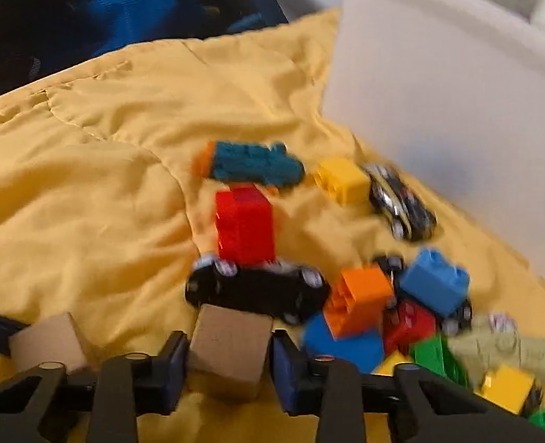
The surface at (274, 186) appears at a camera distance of 0.242 m.
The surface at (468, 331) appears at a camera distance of 0.178 m.
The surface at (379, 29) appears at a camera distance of 0.232 m.
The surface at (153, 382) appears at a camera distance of 0.091 m.
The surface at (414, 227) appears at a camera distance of 0.226 m.
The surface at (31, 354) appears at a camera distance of 0.120 m.
